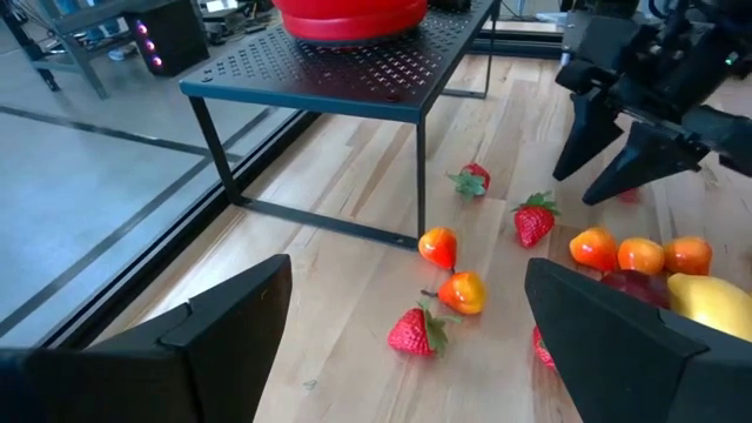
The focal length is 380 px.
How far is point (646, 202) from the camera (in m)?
0.359
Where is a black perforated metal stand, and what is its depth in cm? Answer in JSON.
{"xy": [380, 81], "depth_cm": 28.8}
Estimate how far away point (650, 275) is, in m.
0.259
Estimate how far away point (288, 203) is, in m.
0.402
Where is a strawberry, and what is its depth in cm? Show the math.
Position in the image: (536, 212)
Edge pixels: (517, 232), (553, 203)
Apparent size = √((553 - 517)² + (232 - 203)²) = 46 px
Real size ≈ 4.1 cm
Distance from the camera = focal length · real size / apparent size = 380 · 4.1 / 46 = 33.9 cm
